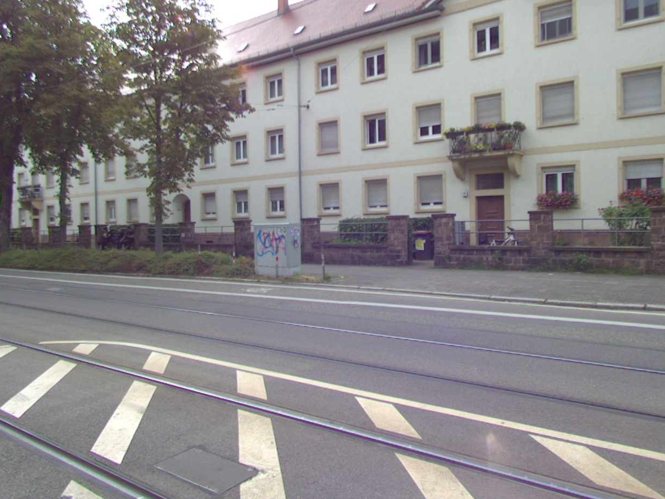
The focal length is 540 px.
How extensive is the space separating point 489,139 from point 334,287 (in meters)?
11.5

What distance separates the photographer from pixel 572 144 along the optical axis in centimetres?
1965

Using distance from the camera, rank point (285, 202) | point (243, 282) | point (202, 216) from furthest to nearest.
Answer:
point (202, 216), point (285, 202), point (243, 282)

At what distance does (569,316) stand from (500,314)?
3.26 ft

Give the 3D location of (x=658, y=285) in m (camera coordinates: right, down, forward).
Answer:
(6.84, 0.72, 11.49)

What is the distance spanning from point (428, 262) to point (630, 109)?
8.69 m

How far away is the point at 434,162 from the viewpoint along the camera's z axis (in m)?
22.9

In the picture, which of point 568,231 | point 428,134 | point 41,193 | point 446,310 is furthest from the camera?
point 41,193

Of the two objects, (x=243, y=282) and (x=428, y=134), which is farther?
(x=428, y=134)

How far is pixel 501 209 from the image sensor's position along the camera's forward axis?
850 inches

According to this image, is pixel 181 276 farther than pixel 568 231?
No

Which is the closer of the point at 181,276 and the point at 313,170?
the point at 181,276

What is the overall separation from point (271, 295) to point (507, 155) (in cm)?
1329

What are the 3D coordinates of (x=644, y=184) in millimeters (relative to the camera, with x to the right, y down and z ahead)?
(10671, -2160, 18555)

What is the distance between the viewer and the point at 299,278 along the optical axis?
577 inches

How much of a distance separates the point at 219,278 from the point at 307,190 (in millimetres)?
12268

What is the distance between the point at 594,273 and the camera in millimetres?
13567

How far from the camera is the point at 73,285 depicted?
1502 centimetres

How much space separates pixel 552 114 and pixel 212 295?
14.9m

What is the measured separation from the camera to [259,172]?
95.9 ft

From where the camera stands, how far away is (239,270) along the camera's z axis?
16040 millimetres

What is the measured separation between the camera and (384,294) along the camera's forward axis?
38.3 ft

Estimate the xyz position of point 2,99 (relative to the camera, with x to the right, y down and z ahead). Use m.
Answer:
(-14.59, -6.45, 23.23)
